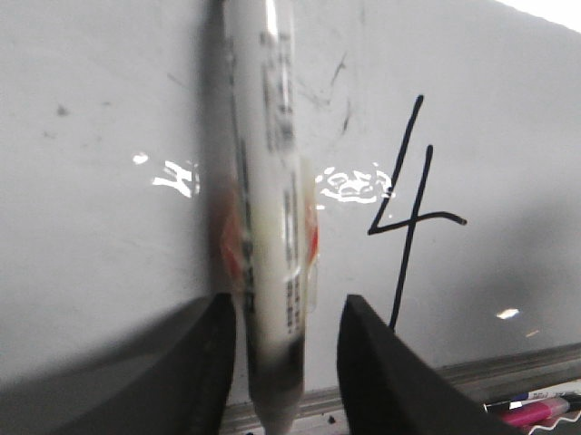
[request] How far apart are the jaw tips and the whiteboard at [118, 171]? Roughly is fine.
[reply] 2 inches
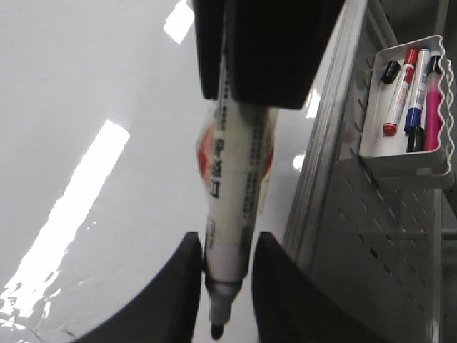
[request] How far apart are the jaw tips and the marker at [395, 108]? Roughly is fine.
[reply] 16 inches
